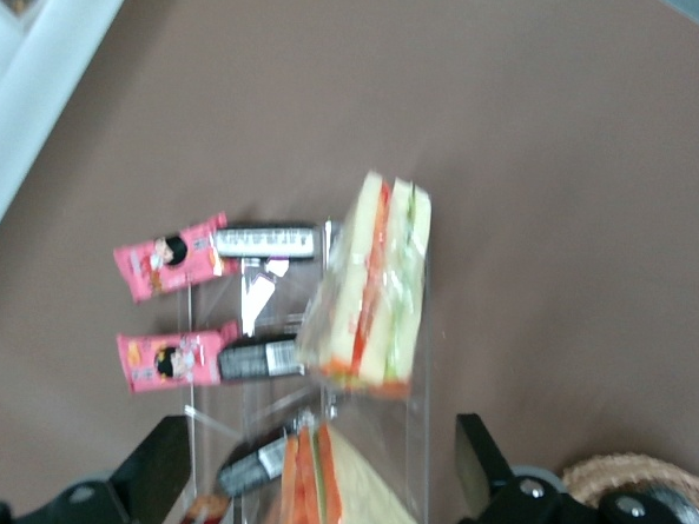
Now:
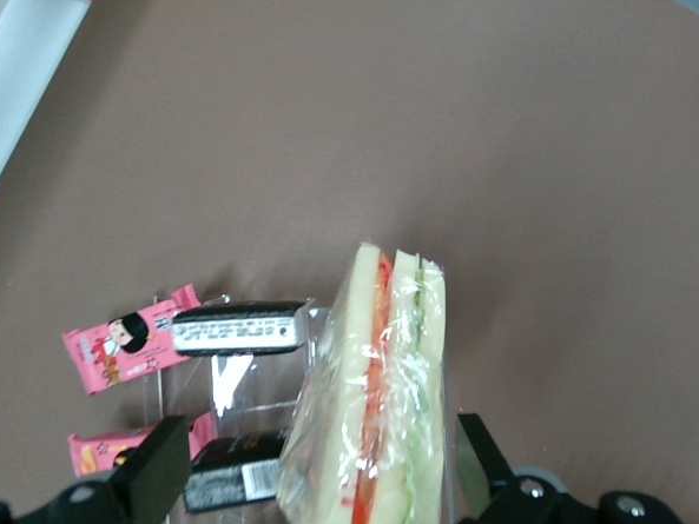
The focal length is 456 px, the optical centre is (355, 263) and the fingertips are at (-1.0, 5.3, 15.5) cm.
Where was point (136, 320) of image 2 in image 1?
[177, 241]
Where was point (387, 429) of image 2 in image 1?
[382, 291]
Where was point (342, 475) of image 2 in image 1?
[350, 313]
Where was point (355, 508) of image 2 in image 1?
[357, 335]
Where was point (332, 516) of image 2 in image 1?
[342, 336]
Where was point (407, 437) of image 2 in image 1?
[395, 299]
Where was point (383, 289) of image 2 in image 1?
[384, 204]
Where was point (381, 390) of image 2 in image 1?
[378, 267]
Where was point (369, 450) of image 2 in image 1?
[368, 302]
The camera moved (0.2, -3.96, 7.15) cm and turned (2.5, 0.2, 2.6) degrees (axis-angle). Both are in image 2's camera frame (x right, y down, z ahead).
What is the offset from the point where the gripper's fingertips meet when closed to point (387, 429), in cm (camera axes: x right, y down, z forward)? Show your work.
Same point in image 1: (382, 291)
Lens distortion: small
Without the rotation = (382, 291) rotated by (-2.5, -0.2, -2.6) degrees = (382, 310)
Parallax in y = 310 - 429 = -119 px
Pixels from centre = 310 - 263 = 47 px
Depth = (focal length * move down - pixels from centre * move ahead) / parallax = (456 * (-3.96) - 47 * 7.15) / (-119) = (-1805.76 - 336.05) / (-119) = -2141.81 / (-119) = 18.0 cm
Right of the camera = (x - centre x) * depth / focal length = (387 - 355) * 18.0 / 456 = 1.3 cm
Down from the camera = (y - centre y) * depth / focal length = (429 - 263) * 18.0 / 456 = 6.6 cm
Offset = (right, down, depth) - fingertips = (1.3, 6.6, 18.0) - (-1.0, 5.3, 15.5) = (2.3, 1.3, 2.5) cm
If I closed now, would that point be between the fingertips? no
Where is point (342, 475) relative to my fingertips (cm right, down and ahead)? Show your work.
Same point in image 1: (350, 313)
Lens distortion: small
Without the rotation = (350, 313) rotated by (-2.5, -0.2, -2.6) degrees = (351, 333)
Parallax in y = 333 - 475 = -142 px
Pixels from centre = 333 - 263 = 70 px
Depth = (focal length * move down - pixels from centre * move ahead) / parallax = (456 * (-3.96) - 70 * 7.15) / (-142) = (-1805.76 - 500.5) / (-142) = -2306.26 / (-142) = 16.2 cm
Right of the camera = (x - centre x) * depth / focal length = (342 - 355) * 16.2 / 456 = -0.5 cm
Down from the camera = (y - centre y) * depth / focal length = (475 - 263) * 16.2 / 456 = 7.5 cm
Offset = (right, down, depth) - fingertips = (-0.5, 7.5, 16.2) - (-1.0, 5.3, 15.5) = (0.5, 2.2, 0.7) cm
If I closed now, would that point be between the fingertips? no
